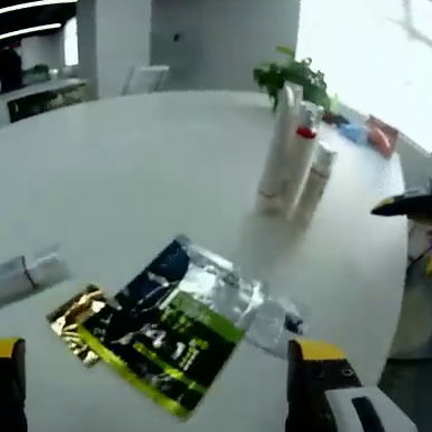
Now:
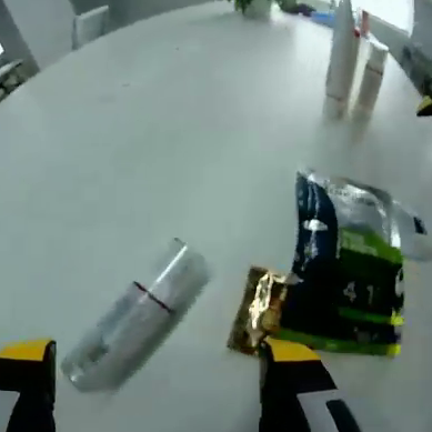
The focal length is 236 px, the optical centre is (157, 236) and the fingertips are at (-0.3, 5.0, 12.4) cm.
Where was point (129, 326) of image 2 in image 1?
[6, 275]
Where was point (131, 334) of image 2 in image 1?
[6, 284]
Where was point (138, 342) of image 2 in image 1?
[9, 291]
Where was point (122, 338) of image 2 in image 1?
[0, 282]
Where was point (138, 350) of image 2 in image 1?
[5, 295]
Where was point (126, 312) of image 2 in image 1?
[9, 270]
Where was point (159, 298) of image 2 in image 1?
[29, 273]
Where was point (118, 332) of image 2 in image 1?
[0, 278]
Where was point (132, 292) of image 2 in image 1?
[18, 261]
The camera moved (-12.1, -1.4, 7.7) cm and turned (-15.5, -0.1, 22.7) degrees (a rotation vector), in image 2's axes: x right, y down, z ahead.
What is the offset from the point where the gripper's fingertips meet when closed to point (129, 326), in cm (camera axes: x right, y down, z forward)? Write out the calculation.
Same point in image 1: (6, 275)
Lens distortion: too large to triangulate
Depth by eye ~ 13.5 cm
Right of the camera ~ -1.7 cm
Down from the camera ~ 5.5 cm
Offset = (right, down, depth) - fingertips = (-1.7, 5.5, 13.5) - (-0.3, 5.0, 12.4) = (-1.4, 0.5, 1.1) cm
Would closing now pinch that exact spot? maybe
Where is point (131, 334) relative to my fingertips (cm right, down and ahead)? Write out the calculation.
Same point in image 1: (6, 284)
Lens distortion: too large to triangulate
Depth by eye ~ 13.5 cm
Right of the camera ~ -1.6 cm
Down from the camera ~ 6.0 cm
Offset = (right, down, depth) - fingertips = (-1.6, 6.0, 13.5) - (-0.3, 5.0, 12.4) = (-1.3, 1.0, 1.1) cm
Would closing now pinch that exact spot? maybe
